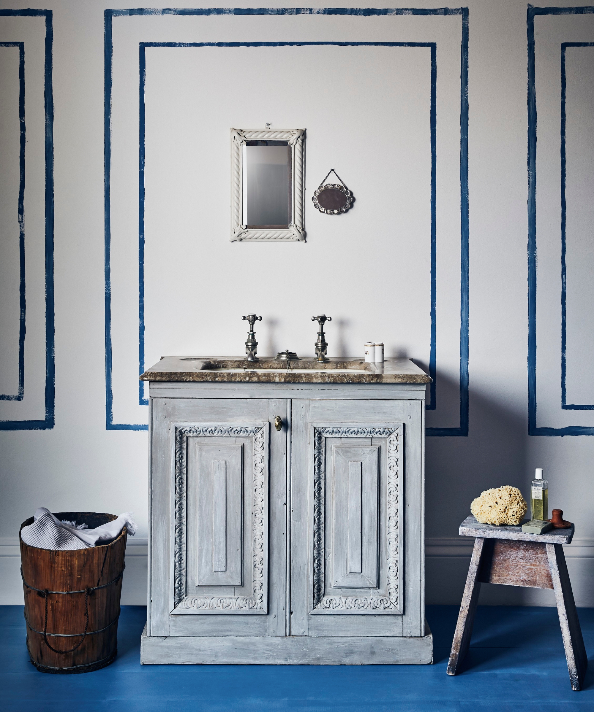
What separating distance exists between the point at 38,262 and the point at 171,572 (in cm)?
136

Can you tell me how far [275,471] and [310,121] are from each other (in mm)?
1410

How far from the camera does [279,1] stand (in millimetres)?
2576

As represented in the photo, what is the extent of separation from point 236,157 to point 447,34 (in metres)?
0.98

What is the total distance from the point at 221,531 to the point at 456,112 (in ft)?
6.10

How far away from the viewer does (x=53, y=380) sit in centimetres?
264

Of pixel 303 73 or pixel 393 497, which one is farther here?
pixel 303 73

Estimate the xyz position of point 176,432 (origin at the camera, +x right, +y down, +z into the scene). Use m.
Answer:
(-0.40, 0.25, 2.12)

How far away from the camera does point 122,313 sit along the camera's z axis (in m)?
2.63

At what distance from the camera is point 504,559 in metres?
2.09

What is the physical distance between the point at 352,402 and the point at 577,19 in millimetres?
1831

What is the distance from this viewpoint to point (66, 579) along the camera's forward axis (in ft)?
6.76

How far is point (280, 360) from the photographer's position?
253 centimetres

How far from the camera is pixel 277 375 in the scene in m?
2.08

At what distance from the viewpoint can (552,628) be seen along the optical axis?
2.42m

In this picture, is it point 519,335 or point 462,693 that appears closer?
point 462,693

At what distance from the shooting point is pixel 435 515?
266cm

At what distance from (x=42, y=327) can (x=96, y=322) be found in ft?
0.73

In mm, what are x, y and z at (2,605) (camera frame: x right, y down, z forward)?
(-1192, 1012, 2604)

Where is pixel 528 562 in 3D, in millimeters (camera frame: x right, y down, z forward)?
(741, 661, 2062)

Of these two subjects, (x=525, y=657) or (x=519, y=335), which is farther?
(x=519, y=335)
